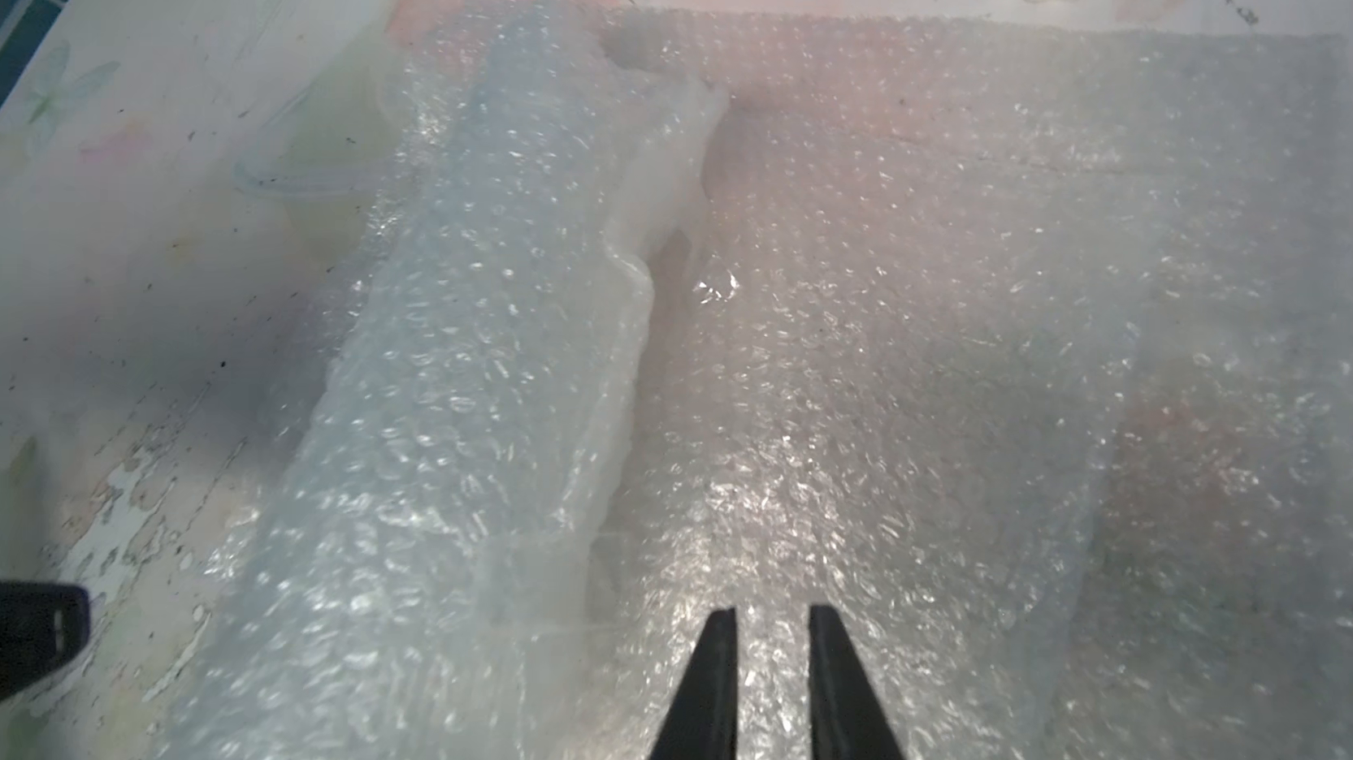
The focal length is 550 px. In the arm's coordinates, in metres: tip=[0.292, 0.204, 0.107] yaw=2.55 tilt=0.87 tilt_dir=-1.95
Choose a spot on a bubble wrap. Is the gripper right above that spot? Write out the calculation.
Bubble wrap: pixel (385, 656)
Going straight down, the gripper lands at: (831, 594)
Gap right in the image ≈ -0.095 m
Gap up in the image ≈ -0.009 m
Image right, in the arm's axes = (cos(yaw), sin(yaw)) = (cos(2.55), sin(2.55)) = (-0.830, 0.558)
Image up, in the arm's axes = (-sin(yaw), cos(yaw)) = (-0.558, -0.830)
Move = gap right × image right + gap up × image up = -0.095 × (-0.830, 0.558) + (-0.009) × (-0.558, -0.830) = (0.084, -0.046) m
Target = tip + move = (0.292, 0.204) + (0.084, -0.046) = (0.376, 0.158) m
Distance to move = √(0.084² + (-0.046)²) = 0.096 m
Lined up (within 0.02 m)? 0.096 ≥ 0.02, so no
